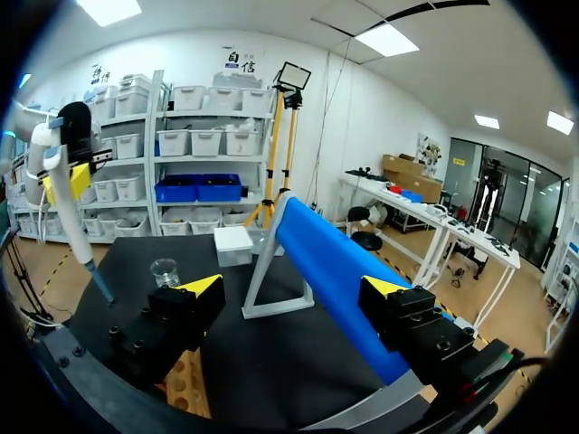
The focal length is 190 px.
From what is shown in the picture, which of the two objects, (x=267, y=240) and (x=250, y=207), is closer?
(x=267, y=240)

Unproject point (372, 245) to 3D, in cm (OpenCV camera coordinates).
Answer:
(71.4, 31.2, 161.4)

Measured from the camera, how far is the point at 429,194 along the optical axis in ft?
8.541

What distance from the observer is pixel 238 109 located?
1.621 meters

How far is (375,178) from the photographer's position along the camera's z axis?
2114 mm

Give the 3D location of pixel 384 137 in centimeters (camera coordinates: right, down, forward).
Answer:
(157.9, -127.9, 289.7)

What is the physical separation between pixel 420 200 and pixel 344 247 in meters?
2.048

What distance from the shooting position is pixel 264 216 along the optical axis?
1880 mm

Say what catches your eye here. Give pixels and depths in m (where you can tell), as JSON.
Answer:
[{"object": "long blue cylinder", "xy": [335, 281], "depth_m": 0.167}, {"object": "small clear glass beaker", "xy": [164, 268]}]

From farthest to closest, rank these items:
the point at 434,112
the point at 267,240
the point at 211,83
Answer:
the point at 434,112
the point at 211,83
the point at 267,240

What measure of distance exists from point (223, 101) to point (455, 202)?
572.6 cm

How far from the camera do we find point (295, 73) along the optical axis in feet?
4.343

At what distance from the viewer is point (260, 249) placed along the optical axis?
0.570m

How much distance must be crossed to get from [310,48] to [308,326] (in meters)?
2.945

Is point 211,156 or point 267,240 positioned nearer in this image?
point 267,240

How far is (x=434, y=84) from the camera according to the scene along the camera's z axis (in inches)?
77.31

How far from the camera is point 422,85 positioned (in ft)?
7.227

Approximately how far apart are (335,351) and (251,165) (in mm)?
2211
